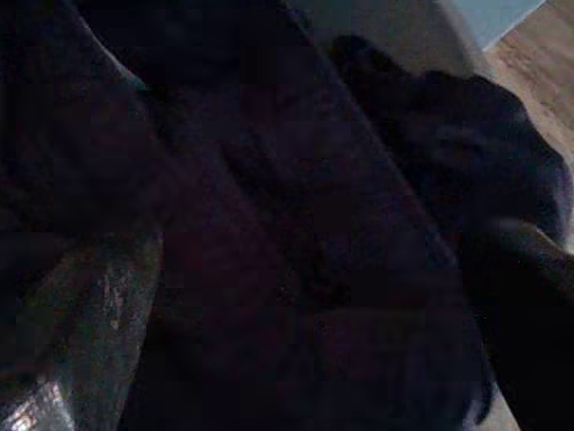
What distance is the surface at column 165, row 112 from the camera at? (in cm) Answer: Approximately 20 centimetres
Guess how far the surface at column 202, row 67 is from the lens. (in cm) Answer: Approximately 23 centimetres
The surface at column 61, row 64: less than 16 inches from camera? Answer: Yes
